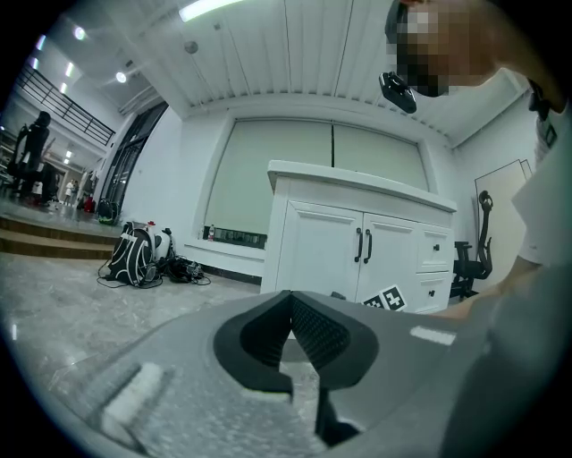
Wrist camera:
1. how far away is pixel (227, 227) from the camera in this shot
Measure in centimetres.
170.5
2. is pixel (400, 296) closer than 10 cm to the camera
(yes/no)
no
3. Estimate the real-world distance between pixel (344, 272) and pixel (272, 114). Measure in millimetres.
2582
